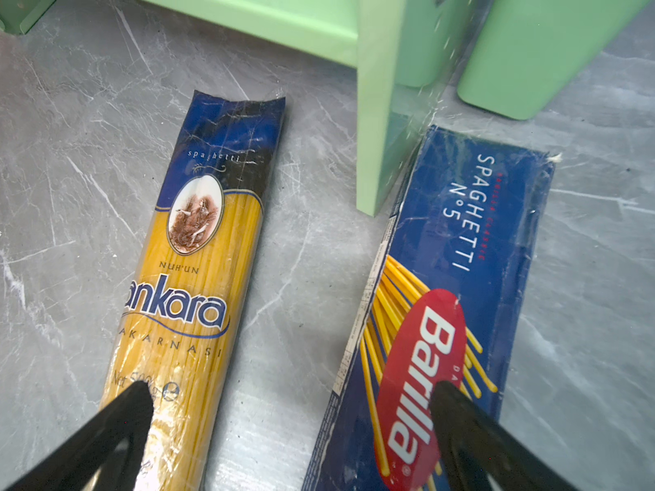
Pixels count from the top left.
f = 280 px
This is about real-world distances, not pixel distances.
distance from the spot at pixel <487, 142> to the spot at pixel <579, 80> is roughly 10.7 centimeters
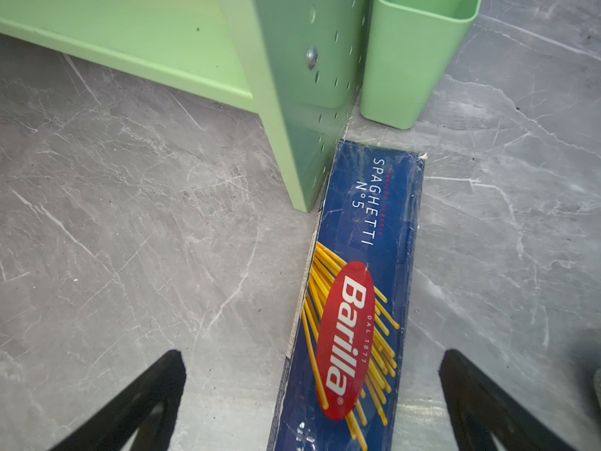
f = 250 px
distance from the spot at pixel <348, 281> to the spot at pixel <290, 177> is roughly 7.3 centimeters
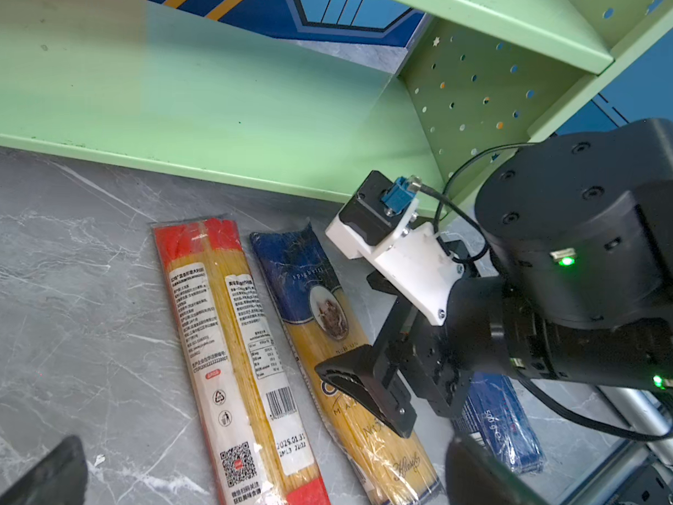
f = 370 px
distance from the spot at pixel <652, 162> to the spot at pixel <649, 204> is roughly 1.4 centimeters
